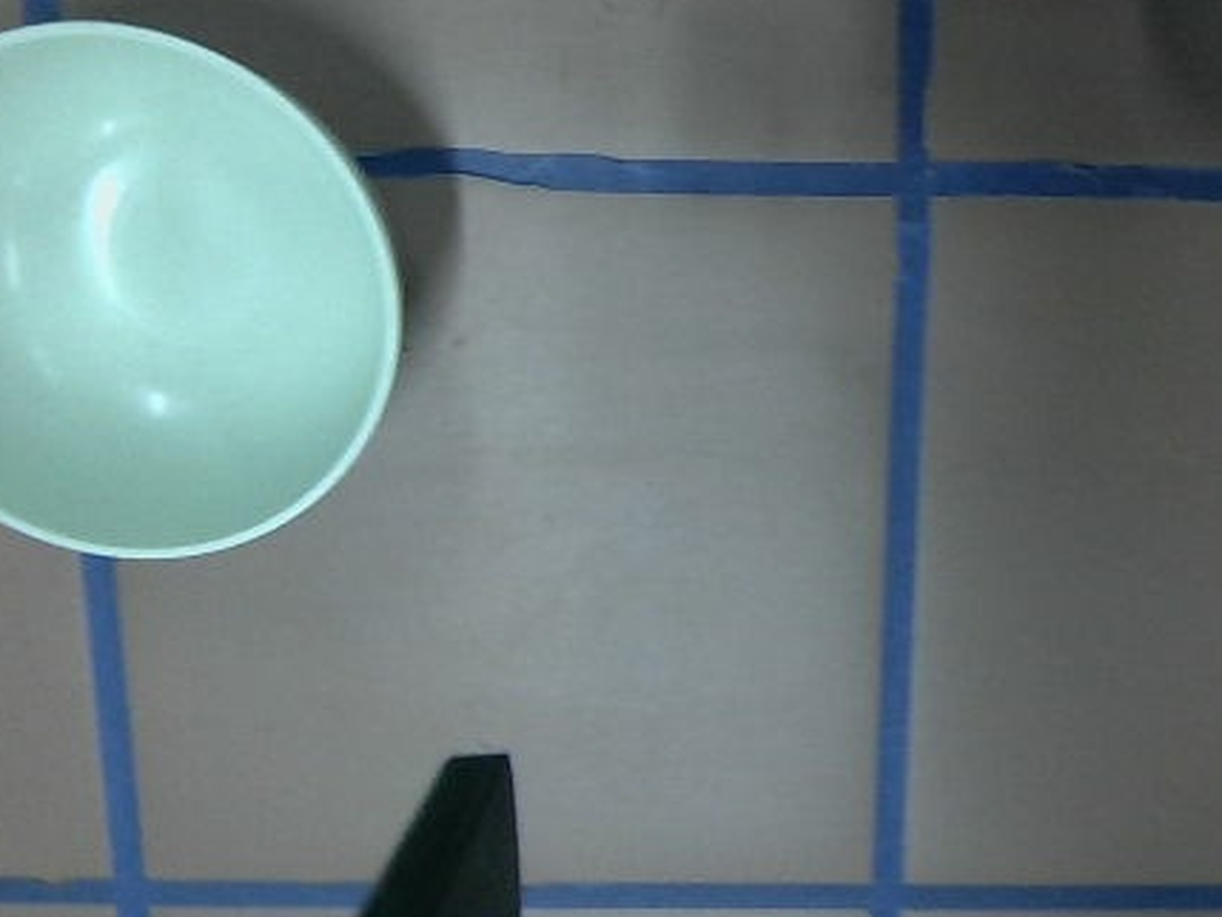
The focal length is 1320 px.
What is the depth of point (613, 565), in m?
0.407
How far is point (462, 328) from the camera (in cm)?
38.8
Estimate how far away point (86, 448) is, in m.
0.358
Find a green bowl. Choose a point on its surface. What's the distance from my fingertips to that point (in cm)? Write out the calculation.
Where the fingertips would meet: at (910, 778), depth ~ 16.0 cm
Green bowl: at (146, 291), depth ~ 37.1 cm
Forward = object depth - fingertip depth = 37.1 - 16.0 = 21.1 cm
Right of the fingertips ~ -19.8 cm
Down from the fingertips ~ -6.1 cm
Distance = sqrt(forward**2 + right**2 + down**2) = sqrt(21.1**2 + (-19.8)**2 + (-6.1)**2) = 29.6 cm
